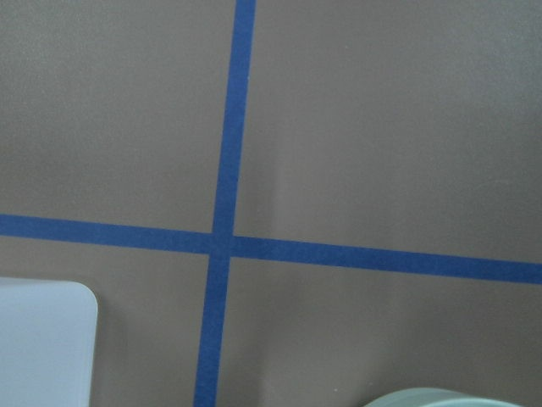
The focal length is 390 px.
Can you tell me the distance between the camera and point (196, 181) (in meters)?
0.188

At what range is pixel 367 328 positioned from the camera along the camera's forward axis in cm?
18.3

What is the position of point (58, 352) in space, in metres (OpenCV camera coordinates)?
(-0.096, 0.066, 0.177)

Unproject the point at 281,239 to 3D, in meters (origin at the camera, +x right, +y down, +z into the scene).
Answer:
(0.005, 0.016, 0.186)

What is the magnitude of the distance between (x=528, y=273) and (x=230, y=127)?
159 millimetres

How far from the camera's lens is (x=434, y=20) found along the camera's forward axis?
0.653ft

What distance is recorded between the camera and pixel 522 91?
0.197 m

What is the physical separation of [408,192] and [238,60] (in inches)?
4.14

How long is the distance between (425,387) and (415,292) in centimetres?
4.4

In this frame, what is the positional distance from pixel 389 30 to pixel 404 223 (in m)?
0.097

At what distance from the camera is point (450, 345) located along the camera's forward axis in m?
0.184

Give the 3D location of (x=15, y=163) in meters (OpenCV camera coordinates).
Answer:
(-0.121, -0.020, 0.186)

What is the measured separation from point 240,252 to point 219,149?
0.165 ft

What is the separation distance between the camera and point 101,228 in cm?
18.4

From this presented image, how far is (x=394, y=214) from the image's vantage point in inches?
7.44

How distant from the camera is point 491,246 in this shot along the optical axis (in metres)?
0.189

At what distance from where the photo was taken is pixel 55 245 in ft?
0.601

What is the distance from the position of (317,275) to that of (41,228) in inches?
5.14
